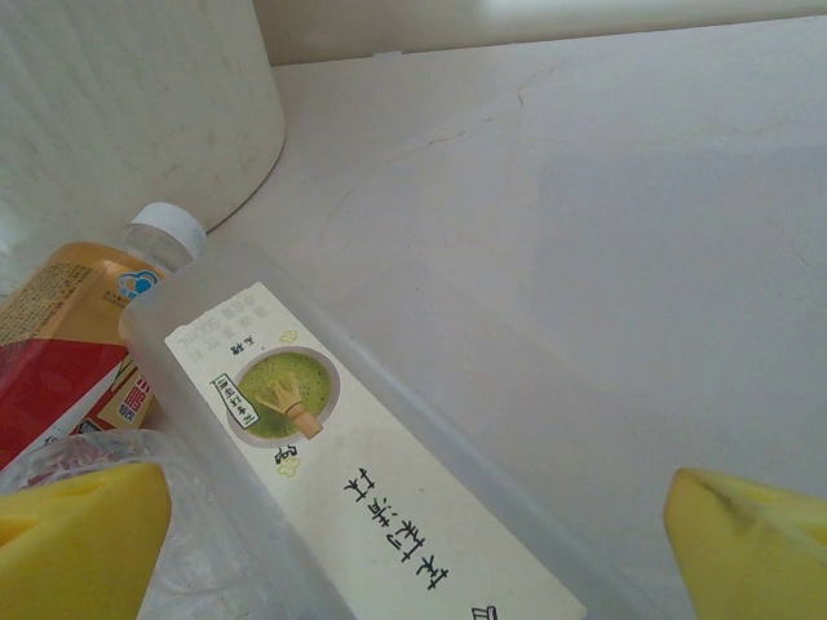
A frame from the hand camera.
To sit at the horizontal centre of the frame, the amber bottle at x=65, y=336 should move right.
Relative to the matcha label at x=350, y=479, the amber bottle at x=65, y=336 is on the left in the image.
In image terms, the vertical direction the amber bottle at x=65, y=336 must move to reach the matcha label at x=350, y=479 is down.
